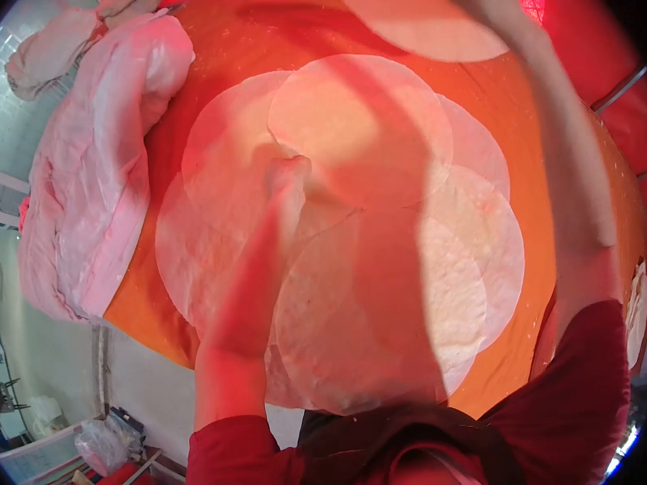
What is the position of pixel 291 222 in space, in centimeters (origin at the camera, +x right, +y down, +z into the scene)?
(-3.8, -2.4, 30.0)

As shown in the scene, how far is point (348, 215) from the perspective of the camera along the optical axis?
1.335 feet

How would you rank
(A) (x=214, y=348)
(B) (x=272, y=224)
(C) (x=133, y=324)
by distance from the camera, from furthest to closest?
(C) (x=133, y=324)
(B) (x=272, y=224)
(A) (x=214, y=348)

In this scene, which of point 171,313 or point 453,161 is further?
point 453,161

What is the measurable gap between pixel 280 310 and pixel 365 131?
351mm

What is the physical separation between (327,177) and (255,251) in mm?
214

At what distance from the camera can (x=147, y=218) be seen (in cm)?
39.8

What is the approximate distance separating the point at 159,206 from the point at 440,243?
0.523m

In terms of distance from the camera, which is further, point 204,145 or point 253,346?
point 204,145

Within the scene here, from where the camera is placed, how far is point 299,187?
309 mm

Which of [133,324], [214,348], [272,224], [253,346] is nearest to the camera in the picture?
[214,348]

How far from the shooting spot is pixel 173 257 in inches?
15.41

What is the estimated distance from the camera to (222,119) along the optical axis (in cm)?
43.1

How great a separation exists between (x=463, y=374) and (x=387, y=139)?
1.529 ft

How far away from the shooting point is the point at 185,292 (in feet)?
1.246

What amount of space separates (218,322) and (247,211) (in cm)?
23.0

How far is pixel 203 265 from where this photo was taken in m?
0.390

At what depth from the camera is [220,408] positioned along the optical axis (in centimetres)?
15.8

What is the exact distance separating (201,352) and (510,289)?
53.2cm

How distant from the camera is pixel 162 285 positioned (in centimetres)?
37.9

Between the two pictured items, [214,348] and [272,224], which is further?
[272,224]

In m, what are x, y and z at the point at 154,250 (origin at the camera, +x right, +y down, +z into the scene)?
(-0.316, 0.015, 0.388)

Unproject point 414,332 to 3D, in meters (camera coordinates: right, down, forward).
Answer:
(0.155, 0.151, 0.381)
